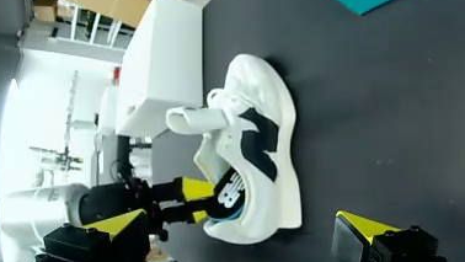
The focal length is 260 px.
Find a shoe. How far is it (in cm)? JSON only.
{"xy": [247, 119], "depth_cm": 34.4}
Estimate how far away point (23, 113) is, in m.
3.456
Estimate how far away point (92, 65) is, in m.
4.463
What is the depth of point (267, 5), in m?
0.455
